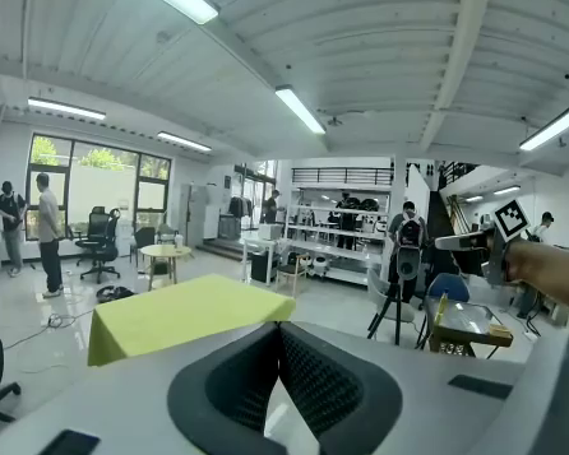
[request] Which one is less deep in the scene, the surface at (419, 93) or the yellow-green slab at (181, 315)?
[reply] The yellow-green slab at (181, 315) is the nearer one.
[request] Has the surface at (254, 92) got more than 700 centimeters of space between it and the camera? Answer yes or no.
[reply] no
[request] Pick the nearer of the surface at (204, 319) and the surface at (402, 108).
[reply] Going with the surface at (204, 319).
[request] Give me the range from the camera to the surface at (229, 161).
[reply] It's 689 centimeters away.
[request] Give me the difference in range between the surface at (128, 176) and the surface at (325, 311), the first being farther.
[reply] It's 195 centimeters deeper.
